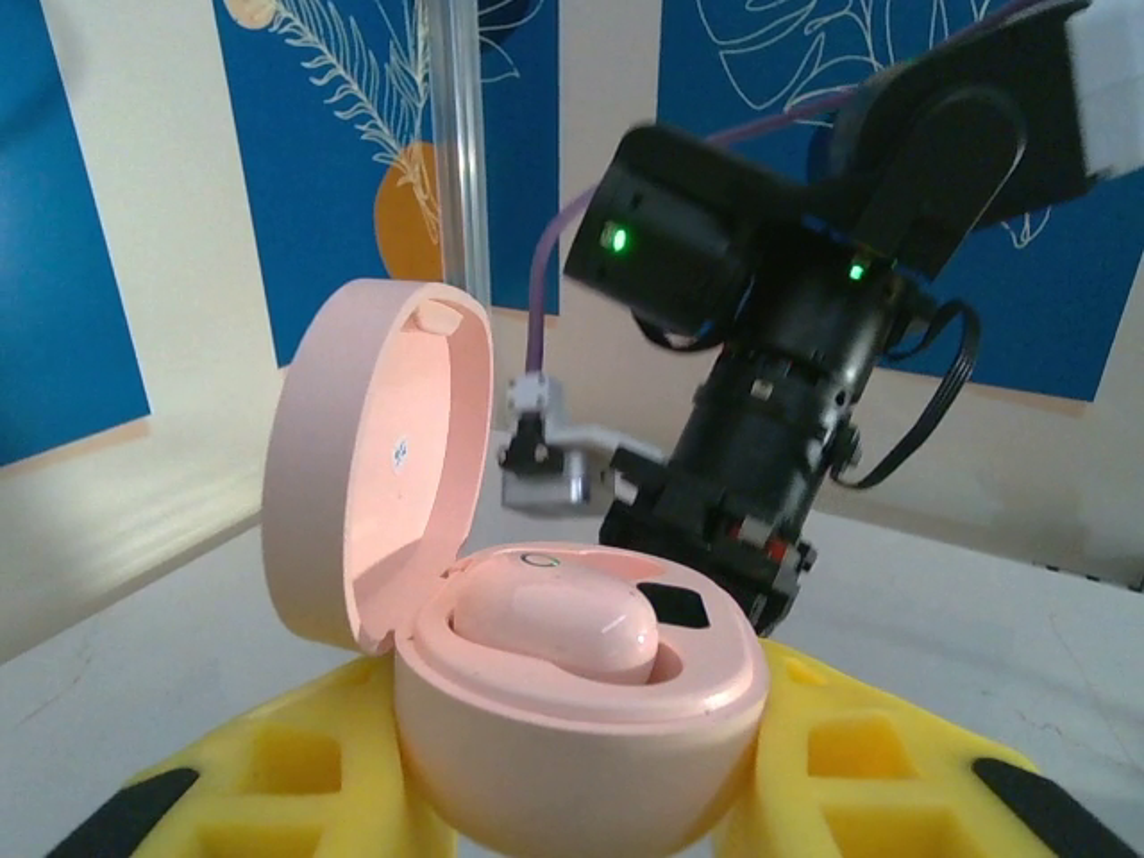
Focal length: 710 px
Kindly provide the distance between the open pink charging case at column 572, row 724 and the seated bud at column 555, row 631. I need it in cm.
1.1 centimetres
What's the end-to-end length of the seated bud at column 555, row 631 in cm?
I make the seated bud at column 555, row 631 about 2.1 centimetres.
